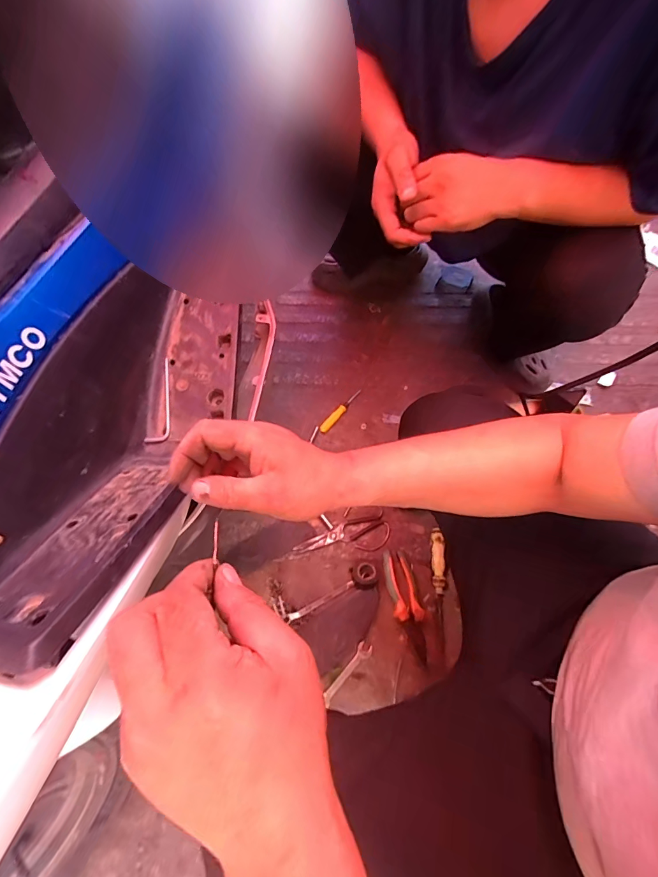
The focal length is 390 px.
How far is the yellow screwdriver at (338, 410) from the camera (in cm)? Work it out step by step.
Opposite edges: (319, 432), (361, 391)
True size across the line of sight ≈ 14.0 cm
Size in the image = sqrt((361 - 319)^2 + (432 - 391)^2) = 59 px
Depth = focal length * true size / size in the image = 390 * 14.0 / 59 = 92.5 cm
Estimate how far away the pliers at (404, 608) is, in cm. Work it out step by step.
Opposite edges: (388, 551), (426, 664)
True size across the line of sight ≈ 23.1 cm
Size in the image = sqrt((426 - 388)^2 + (664 - 551)^2) = 119 px
Depth = focal length * true size / size in the image = 390 * 23.1 / 119 = 75.7 cm
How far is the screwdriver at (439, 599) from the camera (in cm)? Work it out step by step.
Opposite edges: (434, 528), (443, 655)
True size across the line of sight ≈ 25.1 cm
Size in the image = sqrt((443 - 434)^2 + (655 - 528)^2) = 127 px
Depth = focal length * true size / size in the image = 390 * 25.1 / 127 = 77.1 cm
